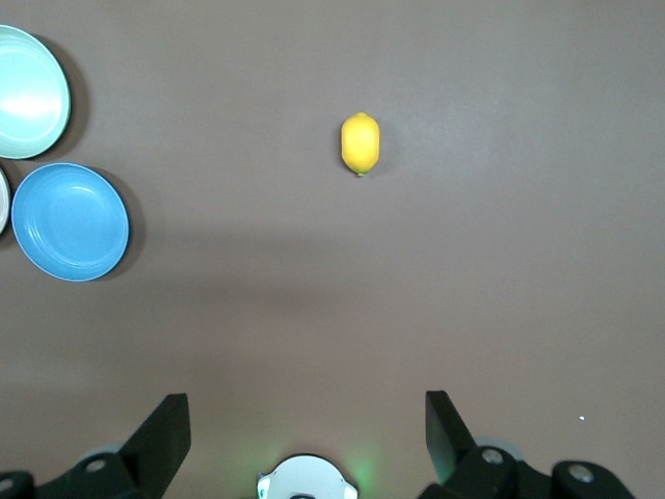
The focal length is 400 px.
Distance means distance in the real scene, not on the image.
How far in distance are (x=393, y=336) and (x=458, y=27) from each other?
50.3 centimetres

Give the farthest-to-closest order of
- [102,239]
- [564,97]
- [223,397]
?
[223,397] → [102,239] → [564,97]

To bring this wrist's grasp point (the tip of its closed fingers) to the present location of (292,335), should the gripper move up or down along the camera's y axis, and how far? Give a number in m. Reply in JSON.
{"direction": "down", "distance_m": 0.088}

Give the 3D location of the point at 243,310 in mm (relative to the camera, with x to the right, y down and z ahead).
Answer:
(-160, 103, 703)

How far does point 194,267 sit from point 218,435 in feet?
1.06

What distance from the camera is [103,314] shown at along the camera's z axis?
71.9cm

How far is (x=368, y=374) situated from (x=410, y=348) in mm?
89

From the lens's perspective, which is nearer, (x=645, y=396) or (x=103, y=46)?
(x=103, y=46)

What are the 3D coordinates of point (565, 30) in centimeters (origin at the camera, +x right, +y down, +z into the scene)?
(34.6, -33.1, 59.8)

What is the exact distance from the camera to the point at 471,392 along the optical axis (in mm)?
708

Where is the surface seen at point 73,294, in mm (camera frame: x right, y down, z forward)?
(-470, 78, 715)

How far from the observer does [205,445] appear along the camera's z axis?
755 millimetres

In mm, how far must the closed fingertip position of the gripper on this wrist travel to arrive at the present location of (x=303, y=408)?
612

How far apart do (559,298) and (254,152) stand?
0.56 meters

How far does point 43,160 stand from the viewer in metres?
0.68

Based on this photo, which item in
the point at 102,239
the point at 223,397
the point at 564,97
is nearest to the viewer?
the point at 564,97

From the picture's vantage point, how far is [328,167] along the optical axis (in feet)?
2.14

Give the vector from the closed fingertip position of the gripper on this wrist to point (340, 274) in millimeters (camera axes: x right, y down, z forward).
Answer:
(19, -19, 519)

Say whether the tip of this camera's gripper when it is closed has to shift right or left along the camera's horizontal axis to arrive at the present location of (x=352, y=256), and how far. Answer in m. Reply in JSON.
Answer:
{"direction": "right", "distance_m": 0.040}

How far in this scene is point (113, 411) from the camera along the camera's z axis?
754mm

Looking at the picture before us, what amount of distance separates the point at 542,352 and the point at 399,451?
312 millimetres

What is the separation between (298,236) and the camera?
675 mm

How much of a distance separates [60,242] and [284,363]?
0.44 meters

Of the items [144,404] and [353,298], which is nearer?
[353,298]

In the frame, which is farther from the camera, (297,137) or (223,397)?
(223,397)

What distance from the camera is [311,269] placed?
68.4 centimetres

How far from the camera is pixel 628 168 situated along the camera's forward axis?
2.060 feet
